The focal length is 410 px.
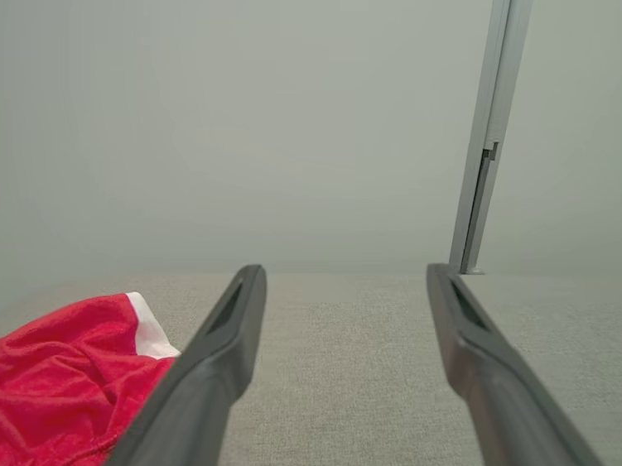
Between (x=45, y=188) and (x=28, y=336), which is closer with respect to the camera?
(x=28, y=336)

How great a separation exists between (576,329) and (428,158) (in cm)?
42.7

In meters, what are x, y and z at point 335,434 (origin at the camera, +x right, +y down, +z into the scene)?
(0.016, 0.133, 0.262)

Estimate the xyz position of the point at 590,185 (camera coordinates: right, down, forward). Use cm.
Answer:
(55.3, -9.5, 74.8)

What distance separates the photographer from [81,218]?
2.491 ft

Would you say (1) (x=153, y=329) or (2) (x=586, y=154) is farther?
(2) (x=586, y=154)

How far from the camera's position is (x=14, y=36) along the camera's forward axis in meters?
0.654

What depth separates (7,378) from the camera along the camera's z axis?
0.272m

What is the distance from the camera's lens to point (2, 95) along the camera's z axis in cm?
68.4

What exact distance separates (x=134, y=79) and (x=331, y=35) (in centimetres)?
32.1

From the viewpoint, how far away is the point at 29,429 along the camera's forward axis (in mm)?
239

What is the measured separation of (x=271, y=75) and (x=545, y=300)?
0.528 m

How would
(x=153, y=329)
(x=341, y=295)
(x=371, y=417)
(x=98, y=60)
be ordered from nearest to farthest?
(x=371, y=417)
(x=153, y=329)
(x=341, y=295)
(x=98, y=60)

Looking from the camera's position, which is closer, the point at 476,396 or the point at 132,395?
the point at 476,396

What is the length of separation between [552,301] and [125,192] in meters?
0.688

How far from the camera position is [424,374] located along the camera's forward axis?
1.026 ft

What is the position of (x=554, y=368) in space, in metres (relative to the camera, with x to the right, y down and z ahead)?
(0.204, 0.115, 0.316)

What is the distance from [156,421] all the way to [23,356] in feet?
0.894

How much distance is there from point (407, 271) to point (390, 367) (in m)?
0.501

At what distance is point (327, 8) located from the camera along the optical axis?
2.109ft

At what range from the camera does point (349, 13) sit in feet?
2.119

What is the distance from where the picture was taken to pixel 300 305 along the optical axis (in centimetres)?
42.4

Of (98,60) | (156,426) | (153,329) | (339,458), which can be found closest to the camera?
(156,426)
